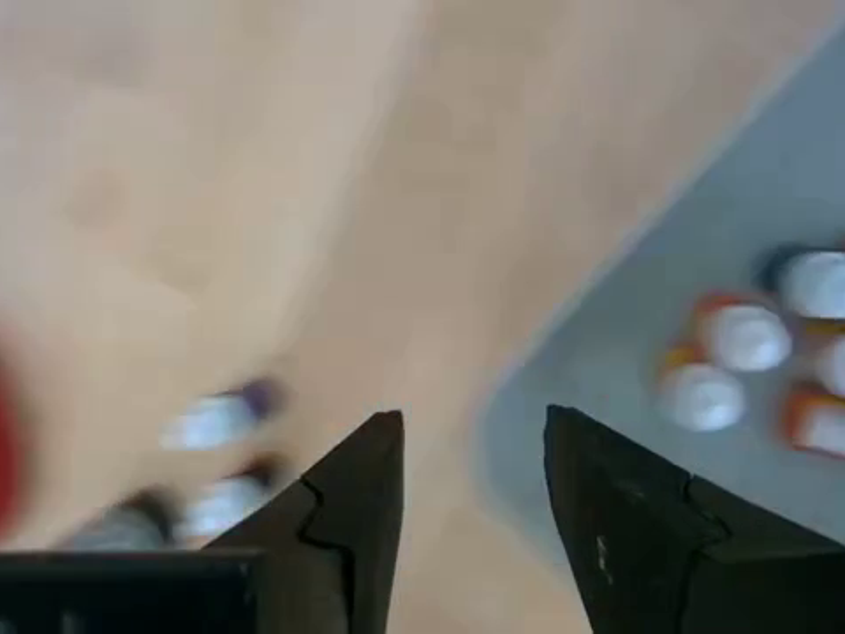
Q1. If you push the white cap at (831, 287) sideways from its right side, as seen from the camera, does it move away from the gripper or toward the gripper?
A1. toward the gripper

Q2. If the white cap at (831, 287) swapped spots with whatever lies at the centre of the frame, would the white cap at (831, 287) head left or right?
A2. left

